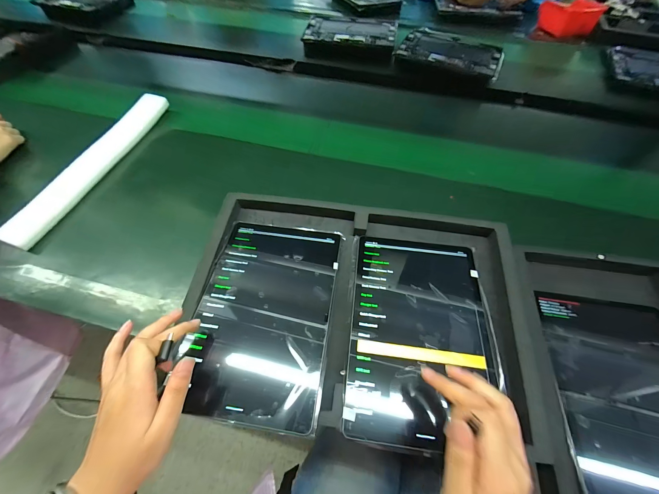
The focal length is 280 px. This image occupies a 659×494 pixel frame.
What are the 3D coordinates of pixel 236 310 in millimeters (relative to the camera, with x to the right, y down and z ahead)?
(-118, 81, 352)

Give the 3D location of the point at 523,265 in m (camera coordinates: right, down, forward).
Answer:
(0.267, 0.026, 0.382)

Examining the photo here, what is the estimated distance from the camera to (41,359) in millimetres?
621

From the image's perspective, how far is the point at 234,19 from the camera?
3.756ft

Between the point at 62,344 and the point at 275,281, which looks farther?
the point at 62,344

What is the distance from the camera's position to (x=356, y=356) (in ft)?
1.058

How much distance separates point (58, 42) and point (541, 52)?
4.492ft

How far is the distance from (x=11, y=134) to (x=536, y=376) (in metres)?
0.937

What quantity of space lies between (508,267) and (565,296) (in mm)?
91

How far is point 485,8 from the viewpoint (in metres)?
0.857

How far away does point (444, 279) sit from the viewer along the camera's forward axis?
376mm

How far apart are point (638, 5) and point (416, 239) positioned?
120.3cm

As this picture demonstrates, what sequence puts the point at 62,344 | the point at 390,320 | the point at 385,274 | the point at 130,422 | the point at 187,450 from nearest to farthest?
the point at 130,422
the point at 390,320
the point at 385,274
the point at 62,344
the point at 187,450

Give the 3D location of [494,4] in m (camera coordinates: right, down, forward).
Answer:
(0.502, -0.738, 0.844)

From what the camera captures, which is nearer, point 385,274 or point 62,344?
point 385,274

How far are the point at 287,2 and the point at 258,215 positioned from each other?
4.025ft

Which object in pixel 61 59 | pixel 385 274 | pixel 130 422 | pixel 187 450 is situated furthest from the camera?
pixel 187 450

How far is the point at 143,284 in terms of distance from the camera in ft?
1.342

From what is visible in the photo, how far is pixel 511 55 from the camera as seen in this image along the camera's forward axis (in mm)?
865

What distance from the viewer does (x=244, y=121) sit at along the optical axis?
0.651 m

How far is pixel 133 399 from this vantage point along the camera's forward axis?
0.772 ft

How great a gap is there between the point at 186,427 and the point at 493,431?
104.8 centimetres

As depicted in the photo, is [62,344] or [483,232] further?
[62,344]
